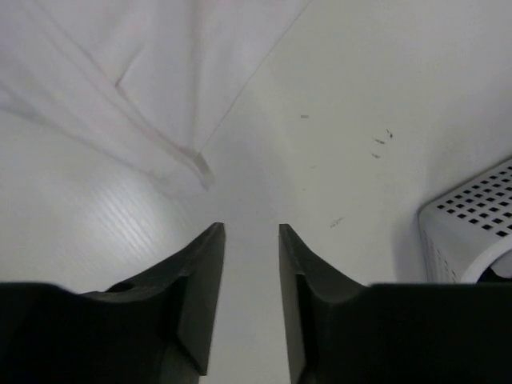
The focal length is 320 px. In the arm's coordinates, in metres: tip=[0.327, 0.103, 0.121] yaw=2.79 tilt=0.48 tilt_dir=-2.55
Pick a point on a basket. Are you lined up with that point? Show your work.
Basket: pixel (466, 226)
Going straight down, the gripper lands at: (214, 150)
Gap right in the image ≈ 0.206 m
Gap up in the image ≈ -0.069 m
Image right, in the arm's axes = (cos(yaw), sin(yaw)) = (cos(2.79), sin(2.79)) = (-0.939, 0.344)
Image up, in the arm's axes = (-sin(yaw), cos(yaw)) = (-0.344, -0.939)
Move = gap right × image right + gap up × image up = 0.206 × (-0.939, 0.344) + (-0.069) × (-0.344, -0.939) = (-0.170, 0.136) m
Target = tip + move = (0.327, 0.103) + (-0.170, 0.136) = (0.157, 0.239) m
Distance to move = √((-0.170)² + 0.136²) = 0.218 m
Lined up (within 0.02 m)? 0.218 ≥ 0.02, so no
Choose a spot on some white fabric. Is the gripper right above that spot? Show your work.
White fabric: pixel (139, 78)
Going straight down, the gripper lands at: (214, 150)
Gap right in the image ≈ -0.046 m
Gap up in the image ≈ 0.056 m
Image right, in the arm's axes = (cos(yaw), sin(yaw)) = (cos(2.79), sin(2.79)) = (-0.939, 0.344)
Image up, in the arm's axes = (-sin(yaw), cos(yaw)) = (-0.344, -0.939)
Move = gap right × image right + gap up × image up = -0.046 × (-0.939, 0.344) + 0.056 × (-0.344, -0.939) = (0.024, -0.068) m
Target = tip + move = (0.327, 0.103) + (0.024, -0.068) = (0.351, 0.035) m
Distance to move = √(0.024² + (-0.068)²) = 0.072 m
Lined up (within 0.02 m)? 0.072 ≥ 0.02, so no
